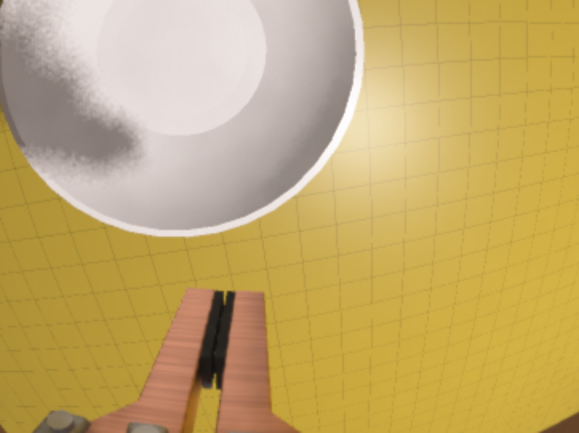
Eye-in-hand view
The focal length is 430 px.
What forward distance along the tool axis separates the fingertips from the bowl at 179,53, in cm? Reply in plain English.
Along the tool axis, the bowl at 179,53 sits beyond the tool tip by 8.3 cm.
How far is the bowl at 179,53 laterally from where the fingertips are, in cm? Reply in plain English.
The lateral move that lines the hand up with the bowl at 179,53 is 2.6 cm to the left.
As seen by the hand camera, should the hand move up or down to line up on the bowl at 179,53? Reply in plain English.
To point straight at the bowl at 179,53, the robot's hand shifts in its camera picture up.
